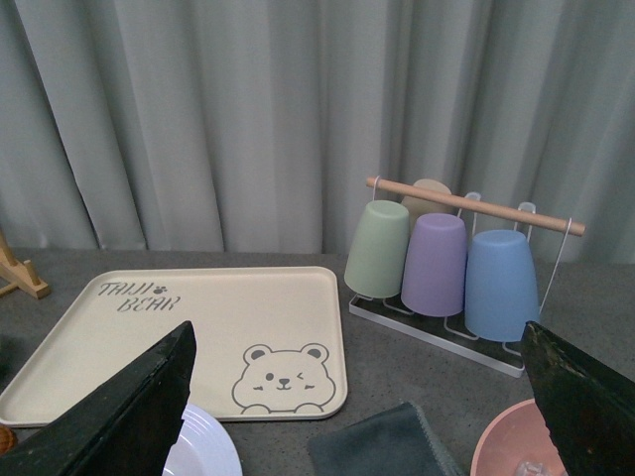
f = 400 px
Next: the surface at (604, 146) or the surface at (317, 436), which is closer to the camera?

The surface at (317, 436)

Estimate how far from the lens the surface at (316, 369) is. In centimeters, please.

47 cm

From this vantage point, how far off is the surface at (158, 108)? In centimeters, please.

57 cm

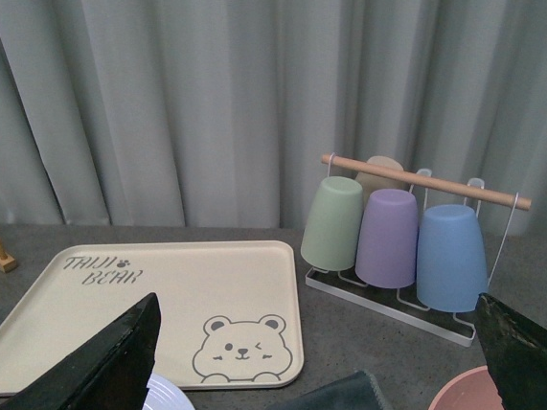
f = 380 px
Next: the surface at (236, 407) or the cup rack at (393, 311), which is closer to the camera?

The surface at (236, 407)

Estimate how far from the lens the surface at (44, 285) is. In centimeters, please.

57 cm

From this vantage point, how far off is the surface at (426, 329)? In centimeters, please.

48 cm

